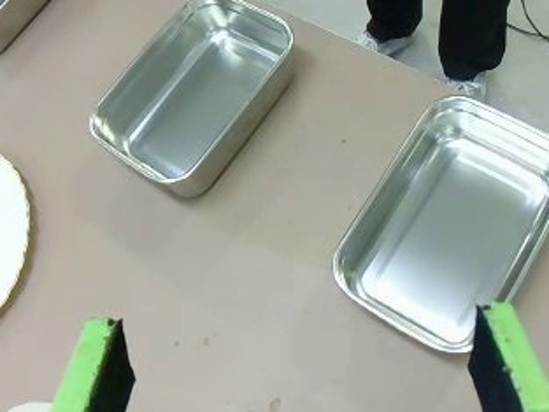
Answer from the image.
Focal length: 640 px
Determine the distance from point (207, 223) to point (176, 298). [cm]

About 7.3 cm.

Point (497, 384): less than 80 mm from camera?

No.

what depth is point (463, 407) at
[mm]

About 455 mm.

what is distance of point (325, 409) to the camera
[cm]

About 48.0 cm.

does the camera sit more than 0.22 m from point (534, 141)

Yes.

